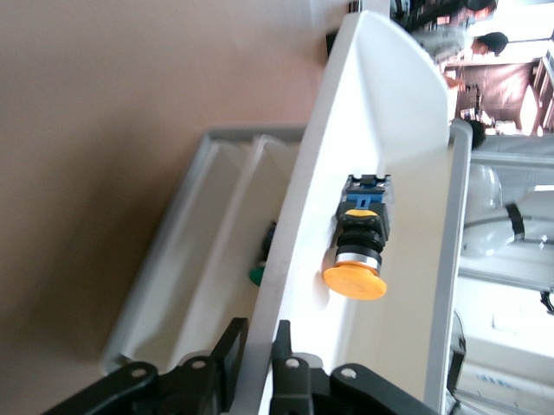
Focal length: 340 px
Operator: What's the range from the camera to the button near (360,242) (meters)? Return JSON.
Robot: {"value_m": 0.213}
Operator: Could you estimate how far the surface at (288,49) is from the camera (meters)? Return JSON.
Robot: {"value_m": 0.584}
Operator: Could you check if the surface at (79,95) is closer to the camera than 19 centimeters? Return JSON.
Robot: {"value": false}
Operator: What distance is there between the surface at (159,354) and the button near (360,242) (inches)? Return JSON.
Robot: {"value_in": 9.8}
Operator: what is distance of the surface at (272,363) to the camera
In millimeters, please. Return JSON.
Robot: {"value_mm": 121}
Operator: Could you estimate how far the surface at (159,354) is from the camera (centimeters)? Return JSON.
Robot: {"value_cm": 33.9}
